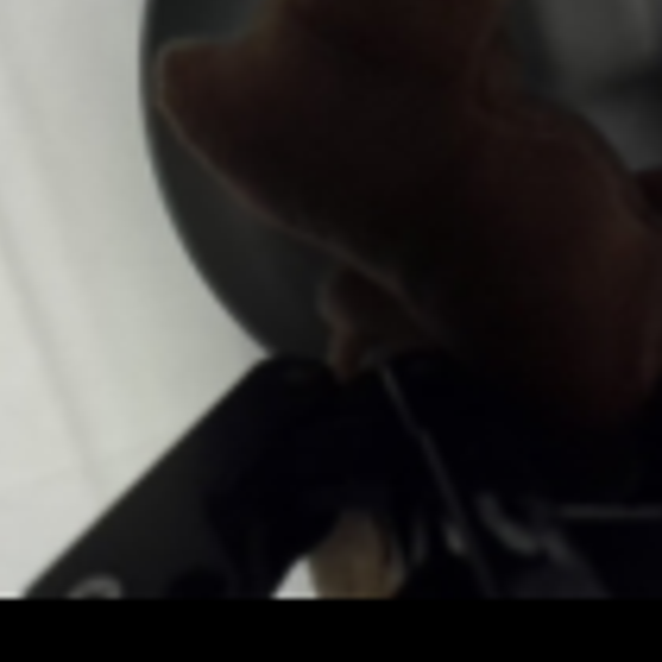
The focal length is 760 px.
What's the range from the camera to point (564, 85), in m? 0.210 m
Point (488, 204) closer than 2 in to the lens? no
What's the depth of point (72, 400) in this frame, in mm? 271 mm
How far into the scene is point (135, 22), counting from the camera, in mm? 218 mm
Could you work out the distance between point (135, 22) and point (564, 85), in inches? 5.0 in
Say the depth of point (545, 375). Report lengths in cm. 11.4 cm
